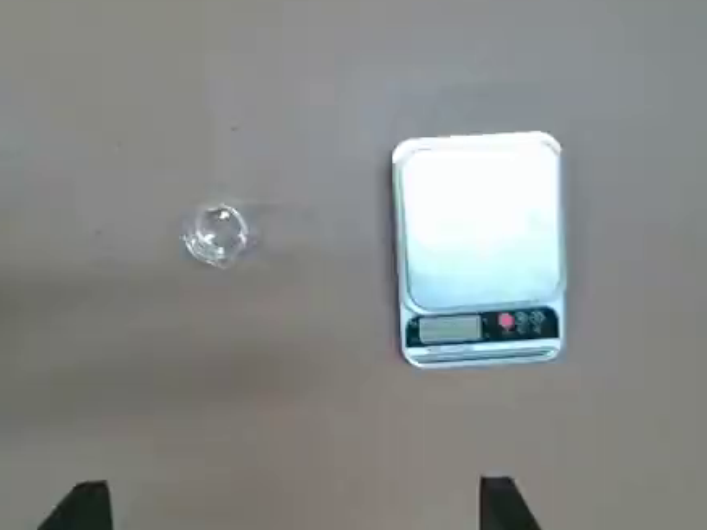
- Give your best guess for how wide the white electronic scale @ [478, 244] is.
- It measures about 147 mm.
- From the measuring cup @ [217, 233], how far is the white electronic scale @ [478, 244]?
- Straight line: 232 mm.
